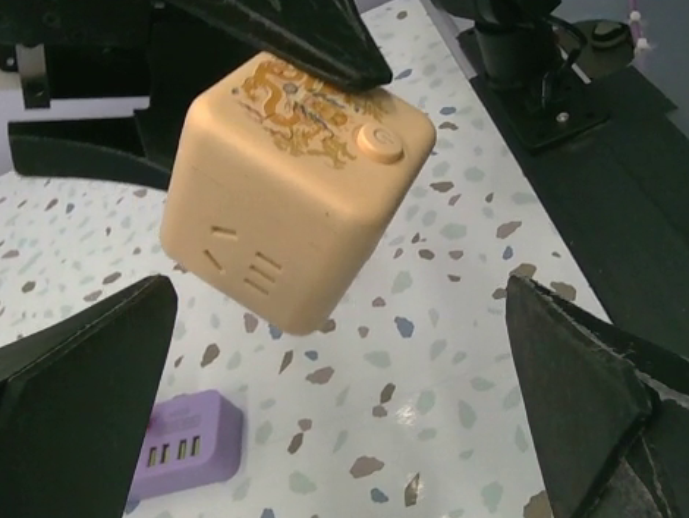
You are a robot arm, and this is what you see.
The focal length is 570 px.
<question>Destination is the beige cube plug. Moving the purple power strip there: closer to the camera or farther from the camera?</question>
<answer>Closer</answer>
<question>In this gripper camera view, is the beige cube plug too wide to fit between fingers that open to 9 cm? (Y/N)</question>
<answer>N</answer>
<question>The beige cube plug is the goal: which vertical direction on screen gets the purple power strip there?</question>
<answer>Up</answer>
